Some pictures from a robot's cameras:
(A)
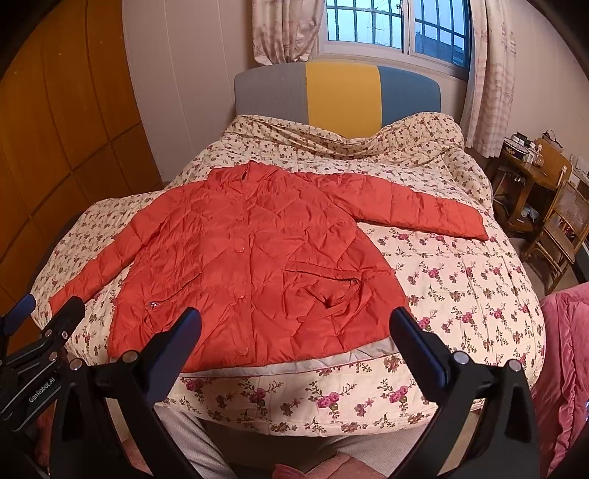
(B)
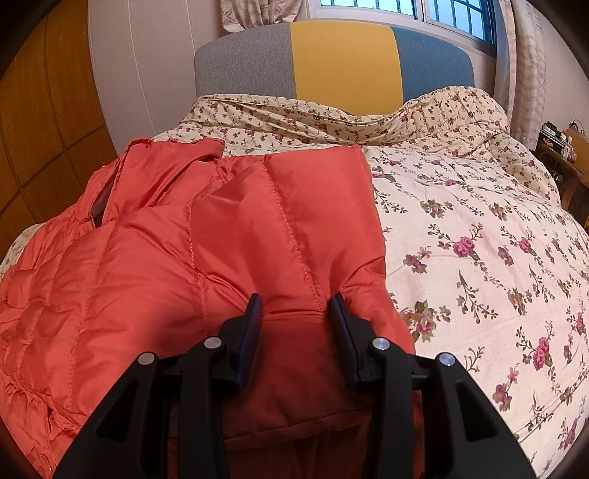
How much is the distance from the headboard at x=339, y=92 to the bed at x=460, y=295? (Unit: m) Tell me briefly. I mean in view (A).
roughly 1.031m
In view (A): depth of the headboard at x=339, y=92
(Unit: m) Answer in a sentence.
I'd say 0.914m.
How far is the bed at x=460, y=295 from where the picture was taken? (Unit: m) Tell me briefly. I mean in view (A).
Looks like 0.343m.
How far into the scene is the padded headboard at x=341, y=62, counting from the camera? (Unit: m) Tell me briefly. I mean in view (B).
Maybe 0.559m.
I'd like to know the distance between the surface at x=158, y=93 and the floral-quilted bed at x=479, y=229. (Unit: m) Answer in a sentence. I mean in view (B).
It comes to 1.457m.
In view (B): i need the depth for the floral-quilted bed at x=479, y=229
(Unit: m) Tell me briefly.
Roughly 0.164m from the viewpoint.
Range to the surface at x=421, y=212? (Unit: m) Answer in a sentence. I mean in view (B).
The depth is 0.187m.
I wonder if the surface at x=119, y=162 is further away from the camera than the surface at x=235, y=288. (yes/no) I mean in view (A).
yes
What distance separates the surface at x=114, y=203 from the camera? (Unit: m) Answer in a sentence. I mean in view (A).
It's 0.663m away.
